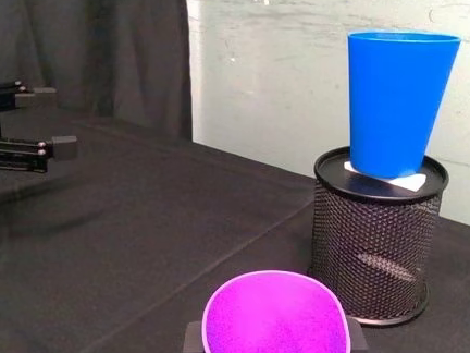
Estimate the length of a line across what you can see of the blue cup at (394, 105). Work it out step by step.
True size ≈ 4.9 cm
Endpoints: (350, 105), (438, 105)
Size in the image = 438 − 350 = 88 px
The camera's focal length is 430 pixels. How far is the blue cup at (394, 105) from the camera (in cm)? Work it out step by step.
Depth = focal length × true size ÷ size in the image = 430 × 4.9 ÷ 88 = 23.9 cm
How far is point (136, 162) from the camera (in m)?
0.560
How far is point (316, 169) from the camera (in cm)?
27.8
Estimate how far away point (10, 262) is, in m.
0.354
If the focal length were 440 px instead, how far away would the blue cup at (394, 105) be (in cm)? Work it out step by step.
Depth = focal length × true size ÷ size in the image = 440 × 4.9 ÷ 88 = 24.5 cm
